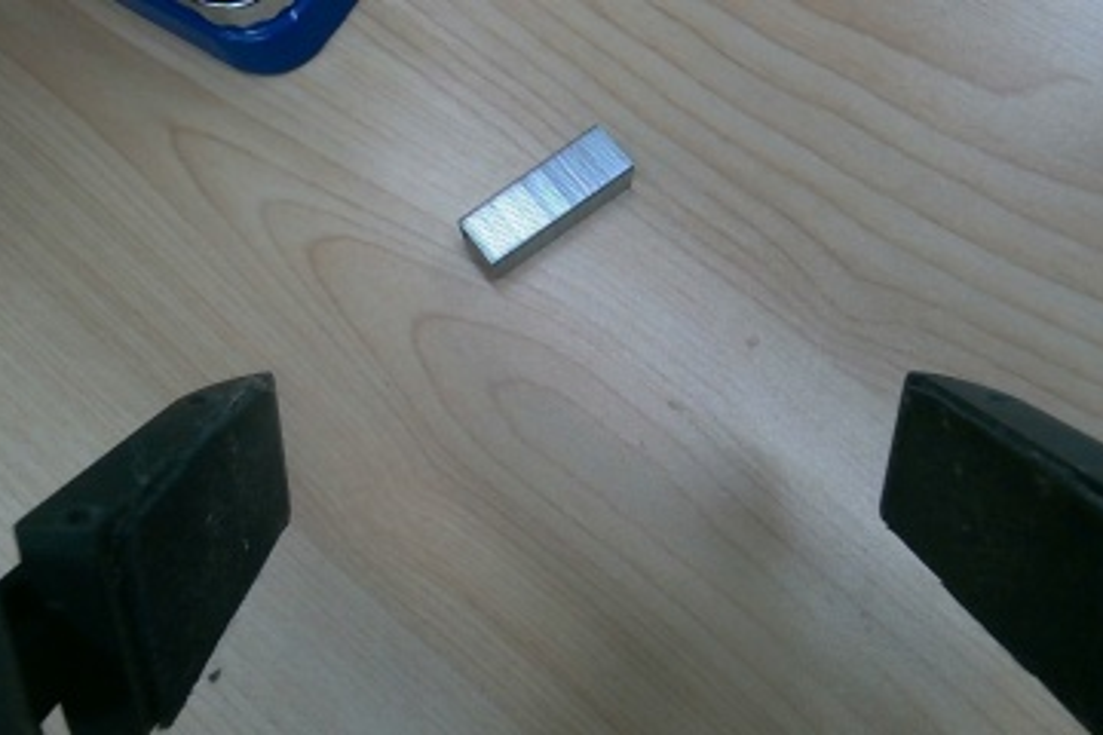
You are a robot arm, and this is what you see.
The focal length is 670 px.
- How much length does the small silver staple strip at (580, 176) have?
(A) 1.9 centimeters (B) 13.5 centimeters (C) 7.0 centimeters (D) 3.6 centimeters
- D
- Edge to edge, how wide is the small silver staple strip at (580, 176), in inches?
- 0.5 inches.
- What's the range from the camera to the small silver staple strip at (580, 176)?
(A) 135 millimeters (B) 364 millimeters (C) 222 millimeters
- A
